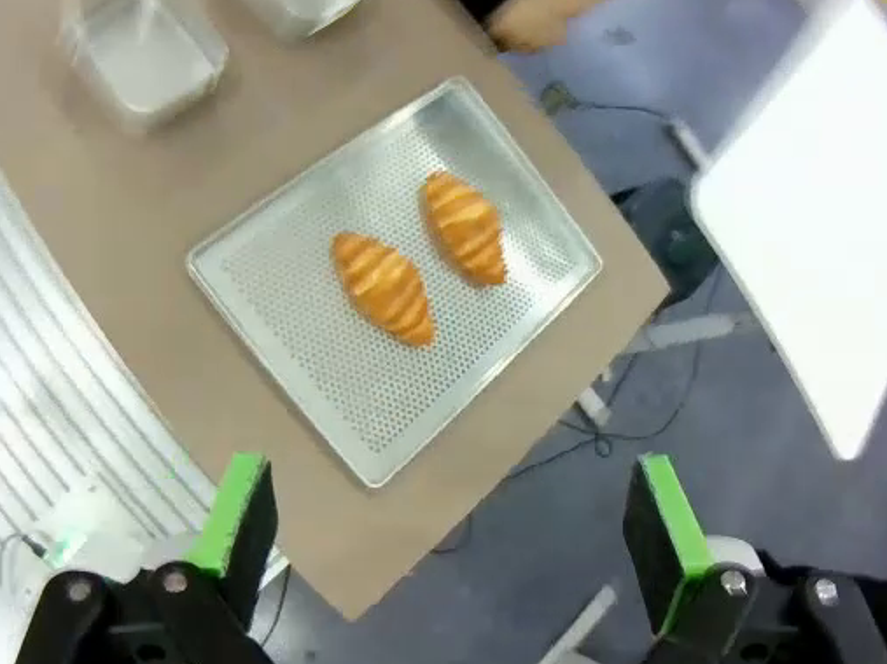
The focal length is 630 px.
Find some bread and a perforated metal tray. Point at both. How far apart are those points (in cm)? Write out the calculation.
Bread: at (382, 282), depth ≈ 63.7 cm
Perforated metal tray: at (378, 399), depth ≈ 65.6 cm
Offset across the image ≈ 12.3 cm
Depth offset = 65.6 - 63.7 = 1.9 cm
Straight-line distance = sqrt(offset across the image^2 + depth offset^2) = sqrt(12.3^2 + 1.9^2) = 12.4 cm
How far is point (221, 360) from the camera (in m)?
0.601
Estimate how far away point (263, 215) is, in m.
0.646
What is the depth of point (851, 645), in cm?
7.2
